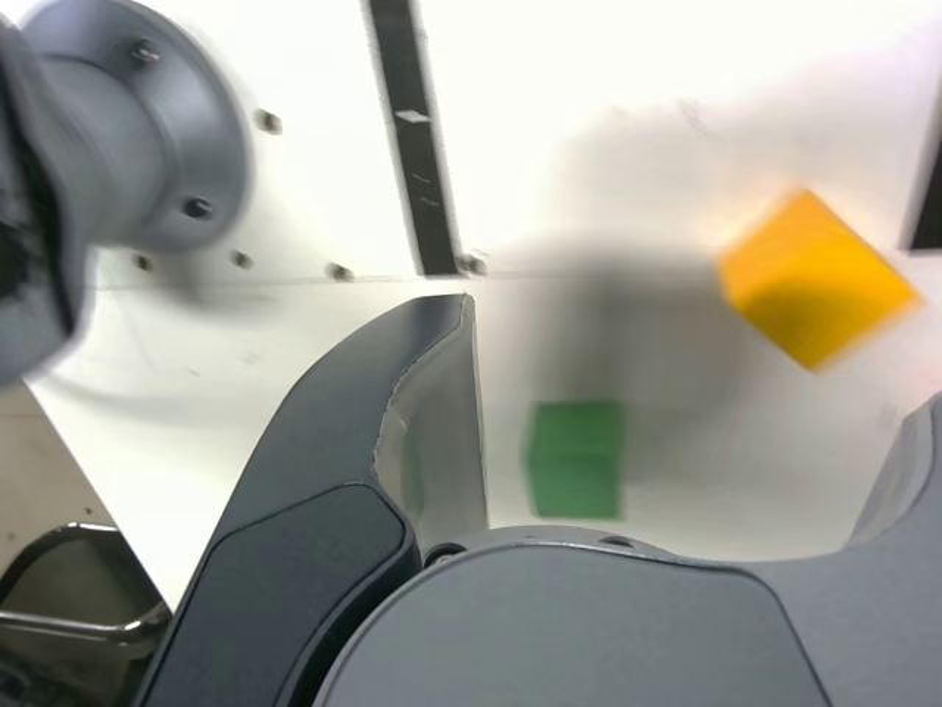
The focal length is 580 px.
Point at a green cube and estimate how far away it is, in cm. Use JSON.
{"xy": [576, 458], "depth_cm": 24.5}
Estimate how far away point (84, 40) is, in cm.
21.8
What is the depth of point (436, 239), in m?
0.249
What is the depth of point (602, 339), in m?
0.257
